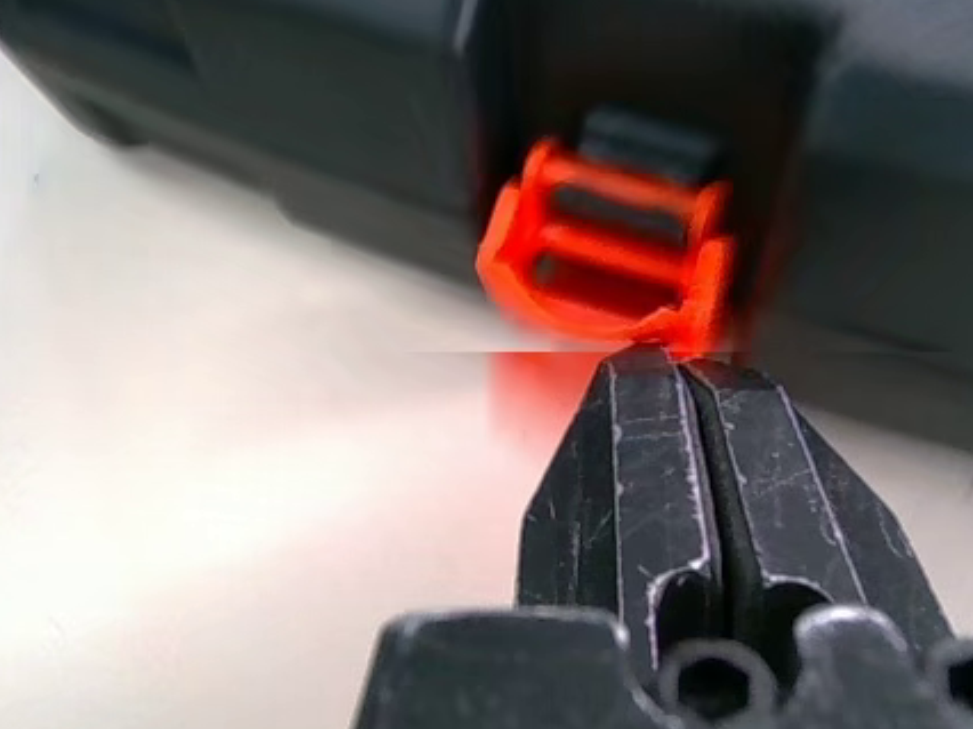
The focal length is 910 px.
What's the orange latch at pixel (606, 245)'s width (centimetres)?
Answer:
3.0 centimetres
